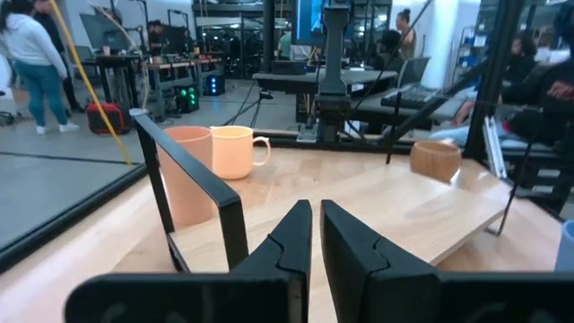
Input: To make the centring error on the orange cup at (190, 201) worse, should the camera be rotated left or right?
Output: right
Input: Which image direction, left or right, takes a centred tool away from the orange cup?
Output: right
